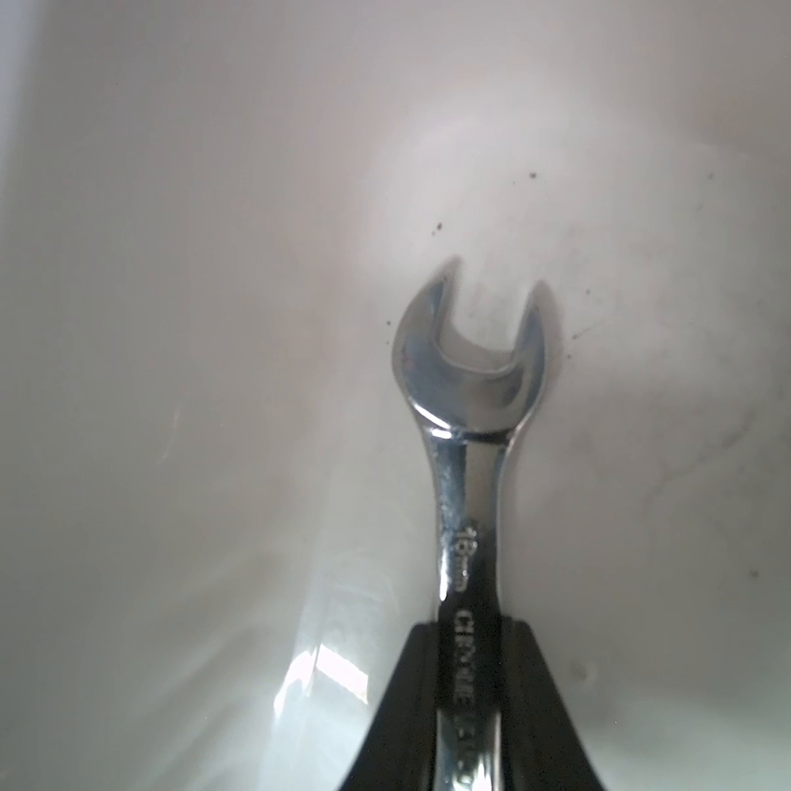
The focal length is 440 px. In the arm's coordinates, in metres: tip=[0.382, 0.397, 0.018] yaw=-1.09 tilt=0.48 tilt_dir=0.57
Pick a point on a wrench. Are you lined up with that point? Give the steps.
Wrench: at (471, 424)
Going straight down, the gripper lands at: (463, 646)
Error right in the image ≈ 0.002 m
Error up in the image ≈ 0.045 m
Image right, in the arm's axes = (cos(yaw), sin(yaw)) = (cos(-1.09), sin(-1.09)) = (0.462, -0.887)
Image up, in the arm's axes = (-sin(yaw), cos(yaw)) = (0.887, 0.462)
Move = error right * image right + error up * image up = 0.002 * (0.462, -0.887) + 0.045 * (0.887, 0.462) = (0.041, 0.019) m
Goal = tip + move = (0.382, 0.397) + (0.041, 0.019) = (0.423, 0.416) m
Length of the move = sqrt(0.041^2 + 0.019^2) = 0.045 m
Lined up (within 0.02 m)? 0.045 >= 0.02, so no
